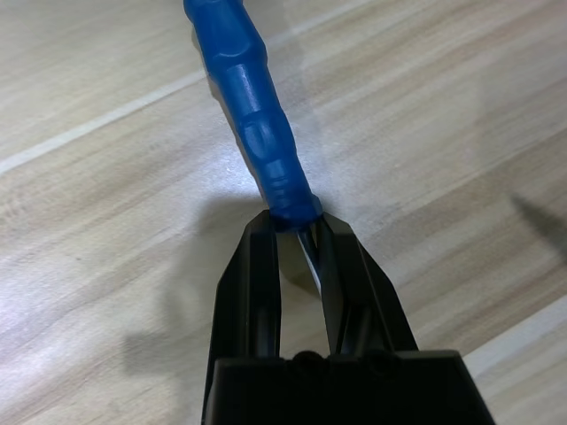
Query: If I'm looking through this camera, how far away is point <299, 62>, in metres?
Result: 0.153 m.
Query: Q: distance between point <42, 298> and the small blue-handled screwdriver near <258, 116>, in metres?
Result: 0.113 m.
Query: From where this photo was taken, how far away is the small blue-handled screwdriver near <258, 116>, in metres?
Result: 0.130 m.
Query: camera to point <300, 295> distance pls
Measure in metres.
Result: 0.151 m.
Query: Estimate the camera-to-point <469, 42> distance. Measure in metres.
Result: 0.158 m.
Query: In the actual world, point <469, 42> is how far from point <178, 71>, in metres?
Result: 0.131 m.
